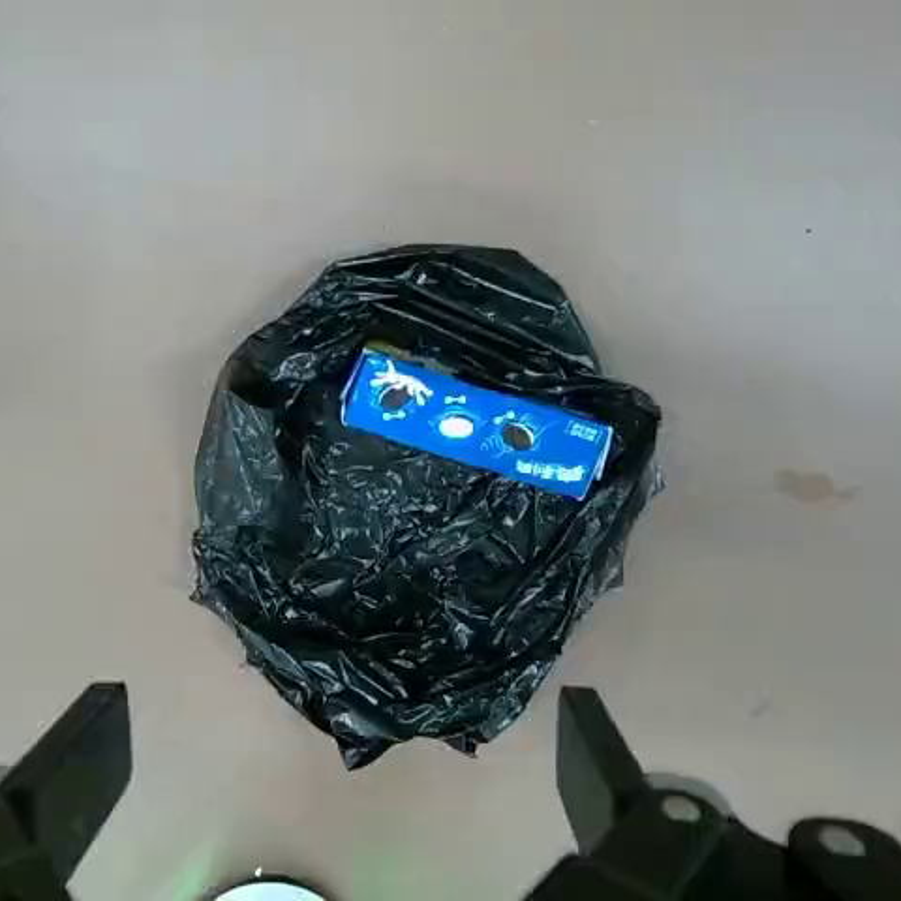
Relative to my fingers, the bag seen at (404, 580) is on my right.
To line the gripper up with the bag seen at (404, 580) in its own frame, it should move 16 millimetres to the right and 97 millimetres down.
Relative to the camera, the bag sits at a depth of 577 millimetres.
